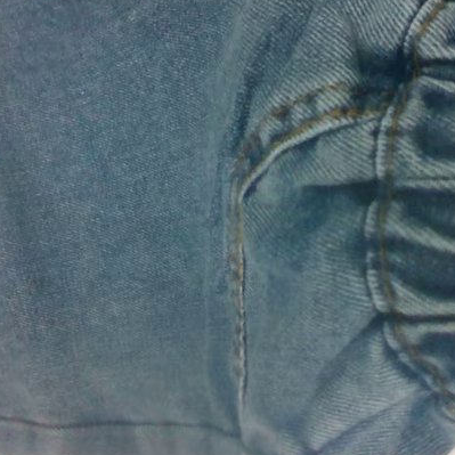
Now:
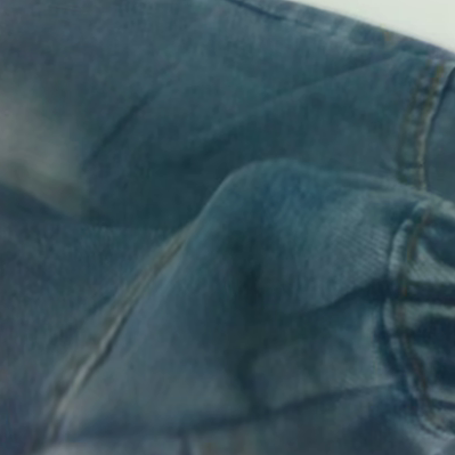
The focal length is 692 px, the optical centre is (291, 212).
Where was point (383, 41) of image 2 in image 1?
out of view
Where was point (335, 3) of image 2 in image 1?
out of view
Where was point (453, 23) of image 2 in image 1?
out of view
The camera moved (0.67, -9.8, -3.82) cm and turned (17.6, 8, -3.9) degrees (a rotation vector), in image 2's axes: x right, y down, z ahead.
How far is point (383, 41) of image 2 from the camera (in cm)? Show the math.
In image 1: out of view, so can't triangulate
Depth ~ 30.6 cm
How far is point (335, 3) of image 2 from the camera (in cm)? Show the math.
In image 1: out of view, so can't triangulate
Depth ~ 31.7 cm
